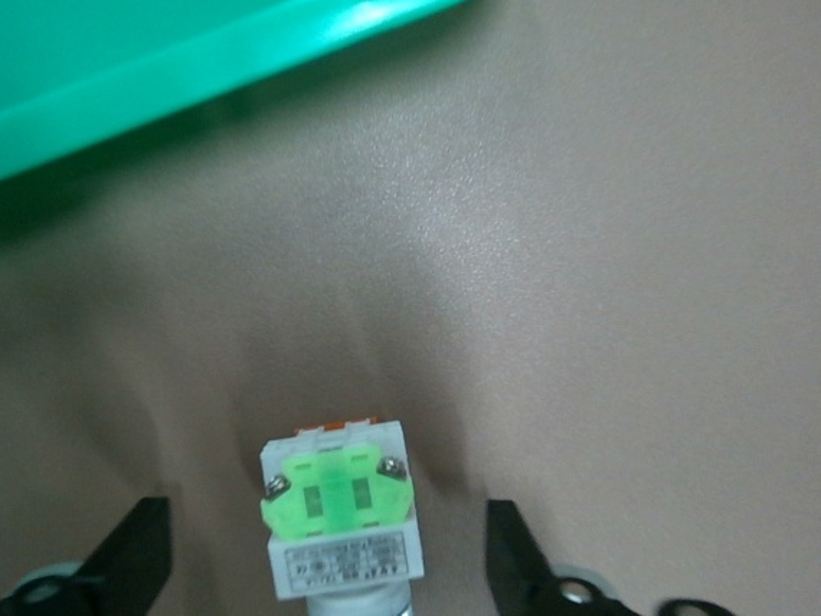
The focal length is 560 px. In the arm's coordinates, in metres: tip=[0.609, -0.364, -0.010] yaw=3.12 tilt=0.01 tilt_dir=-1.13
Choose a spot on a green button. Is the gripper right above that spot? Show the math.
Green button: pixel (336, 520)
Spot straight below the gripper: (329, 513)
Error right in the image ≈ 0.005 m
Error up in the image ≈ 0.014 m
Image right, in the arm's axes = (cos(yaw), sin(yaw)) = (cos(3.12), sin(3.12)) = (-1.000, 0.022)
Image up, in the arm's axes = (-sin(yaw), cos(yaw)) = (-0.022, -1.000)
Move = error right × image right + error up × image up = 0.005 × (-1.000, 0.022) + 0.014 × (-0.022, -1.000) = (-0.005, -0.014) m
Goal = tip + move = (0.609, -0.364) + (-0.005, -0.014) = (0.604, -0.378) m
Length of the move = √((-0.005)² + (-0.014)²) = 0.015 m
Lined up (within 0.02 m)? 0.015 < 0.02, so yes
